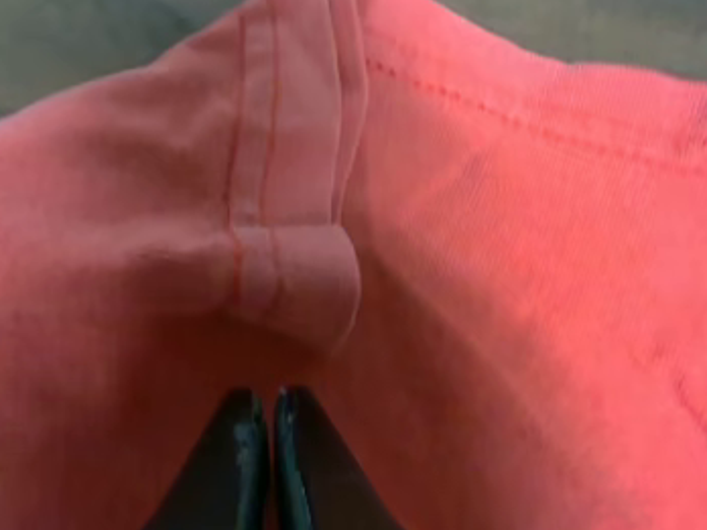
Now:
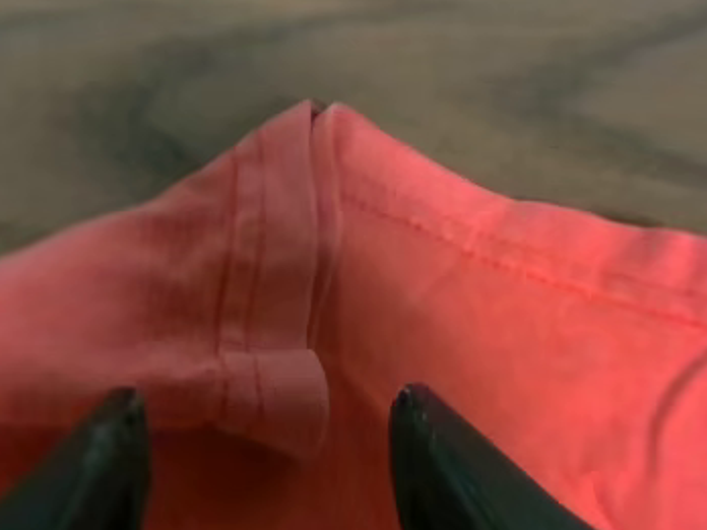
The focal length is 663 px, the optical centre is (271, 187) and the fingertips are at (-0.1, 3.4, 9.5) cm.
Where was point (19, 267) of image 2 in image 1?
out of view
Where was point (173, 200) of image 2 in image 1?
[172, 61]
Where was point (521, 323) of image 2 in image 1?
[577, 196]
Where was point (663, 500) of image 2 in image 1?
out of view
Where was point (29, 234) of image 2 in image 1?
[9, 109]
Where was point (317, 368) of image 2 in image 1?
[346, 244]
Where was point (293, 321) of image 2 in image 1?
[316, 193]
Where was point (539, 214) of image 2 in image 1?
[597, 76]
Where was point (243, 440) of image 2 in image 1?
[260, 328]
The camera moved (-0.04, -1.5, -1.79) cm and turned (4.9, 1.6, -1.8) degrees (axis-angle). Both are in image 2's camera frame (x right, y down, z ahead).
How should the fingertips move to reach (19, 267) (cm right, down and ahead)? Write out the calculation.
In image 1: out of view, so can't triangulate
Depth ≈ 12.4 cm
Right of the camera = (x - centre x) × depth / focal length = (19 - 271) × 12.4 / 663 = -4.7 cm
Down from the camera = (y - centre y) × depth / focal length = (267 - 187) × 12.4 / 663 = 1.5 cm
Offset = (right, down, depth) - fingertips = (-4.7, 1.5, 12.4) - (-0.1, 3.4, 9.5) = (-4.6, -1.9, 2.9) cm
Between the fingers? no
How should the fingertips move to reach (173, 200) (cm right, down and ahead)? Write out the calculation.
In image 1: (172, 61)
Lens distortion: small
With the camera's turn undone = (172, 61) rotated by (-4.9, -1.6, 1.8) degrees = (157, 115)
Shift in y = 115 - 200 = -85 px
Pixels from centre = 115 - 187 = -72 px
Depth = (focal length × move down - pixels from centre × move ahead) / shift = (663 × (-1.5) - (-72) × (-1.79)) / (-85) = (-994.5 - 128.88) / (-85) = -1123.38 / (-85) = 13.2 cm
Right of the camera = (x - centre x) × depth / focal length = (173 - 271) × 13.2 / 663 = -2.0 cm
Down from the camera = (y - centre y) × depth / focal length = (200 - 187) × 13.2 / 663 = 0.3 cm
Offset = (right, down, depth) - fingertips = (-2.0, 0.3, 13.2) - (-0.1, 3.4, 9.5) = (-1.9, -3.1, 3.7) cm
Between the fingers? no
